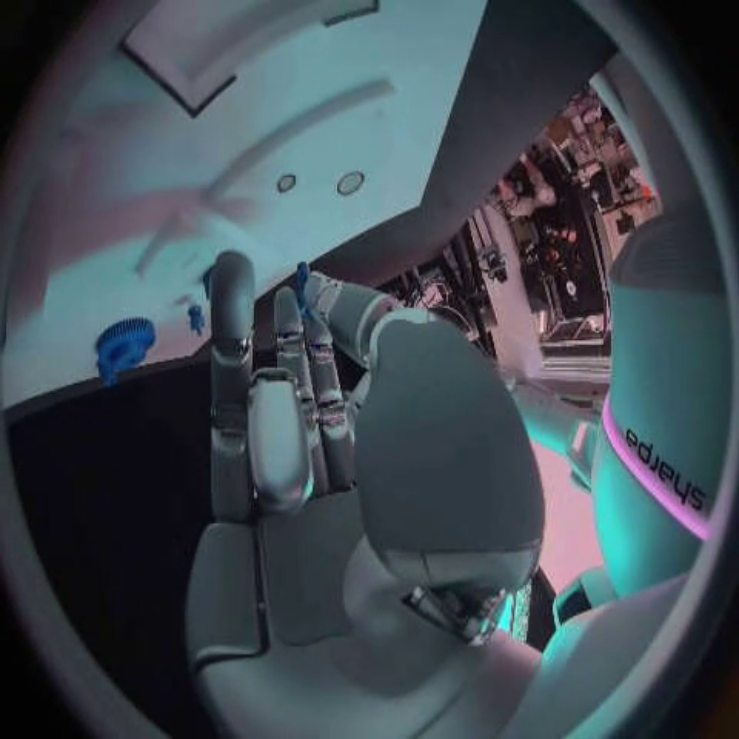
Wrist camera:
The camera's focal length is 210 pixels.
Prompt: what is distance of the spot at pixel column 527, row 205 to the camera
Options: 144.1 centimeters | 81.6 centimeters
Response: 144.1 centimeters

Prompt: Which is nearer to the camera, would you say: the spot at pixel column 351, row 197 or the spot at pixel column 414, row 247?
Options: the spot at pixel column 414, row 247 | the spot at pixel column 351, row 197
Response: the spot at pixel column 351, row 197

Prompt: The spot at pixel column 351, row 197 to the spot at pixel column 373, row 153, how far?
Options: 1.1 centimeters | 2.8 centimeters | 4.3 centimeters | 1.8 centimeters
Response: 4.3 centimeters

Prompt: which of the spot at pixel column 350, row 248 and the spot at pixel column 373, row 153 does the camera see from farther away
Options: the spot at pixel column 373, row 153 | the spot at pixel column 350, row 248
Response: the spot at pixel column 350, row 248

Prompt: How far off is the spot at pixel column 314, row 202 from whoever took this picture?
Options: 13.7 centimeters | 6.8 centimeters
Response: 13.7 centimeters

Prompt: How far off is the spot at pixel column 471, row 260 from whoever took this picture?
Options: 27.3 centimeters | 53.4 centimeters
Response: 53.4 centimeters

